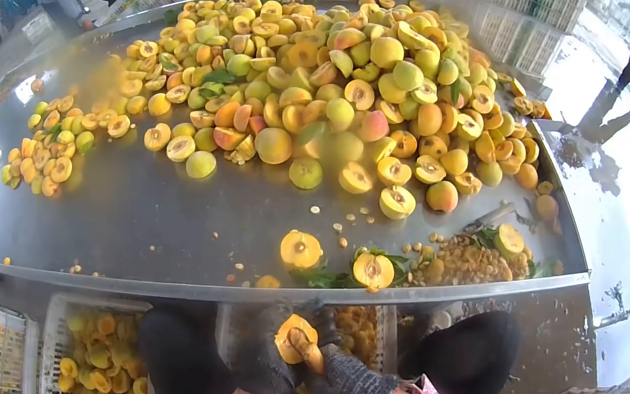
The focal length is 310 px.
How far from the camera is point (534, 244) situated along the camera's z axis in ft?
1.687

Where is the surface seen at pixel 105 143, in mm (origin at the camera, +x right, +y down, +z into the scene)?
(-532, -153, 647)

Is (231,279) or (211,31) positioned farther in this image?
(211,31)

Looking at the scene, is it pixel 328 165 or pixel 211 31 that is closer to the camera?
pixel 328 165

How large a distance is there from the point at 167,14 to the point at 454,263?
1.306m

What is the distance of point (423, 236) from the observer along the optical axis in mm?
512

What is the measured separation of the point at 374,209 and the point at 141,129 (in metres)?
0.583

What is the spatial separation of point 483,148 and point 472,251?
0.723 ft

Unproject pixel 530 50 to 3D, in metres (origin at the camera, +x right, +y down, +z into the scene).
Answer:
(0.943, -0.670, 0.980)

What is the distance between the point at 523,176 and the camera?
22.41 inches

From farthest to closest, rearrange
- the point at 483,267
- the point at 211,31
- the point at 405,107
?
the point at 211,31
the point at 405,107
the point at 483,267

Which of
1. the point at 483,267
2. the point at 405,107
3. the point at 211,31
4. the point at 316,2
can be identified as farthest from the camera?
the point at 316,2

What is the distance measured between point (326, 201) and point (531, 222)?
1.456 ft

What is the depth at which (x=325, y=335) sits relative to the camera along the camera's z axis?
342 millimetres

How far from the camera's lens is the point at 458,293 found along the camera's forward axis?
0.408 m

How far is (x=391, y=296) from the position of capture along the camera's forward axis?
1.313 feet

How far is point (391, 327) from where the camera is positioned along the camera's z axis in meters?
0.550

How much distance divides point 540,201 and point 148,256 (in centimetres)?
80.7

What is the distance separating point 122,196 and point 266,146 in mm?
331

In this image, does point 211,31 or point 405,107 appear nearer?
point 405,107

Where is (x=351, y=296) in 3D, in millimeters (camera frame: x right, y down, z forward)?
(51, 134, 400)

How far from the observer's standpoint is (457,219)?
21.07 inches

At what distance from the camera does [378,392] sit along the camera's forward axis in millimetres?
270
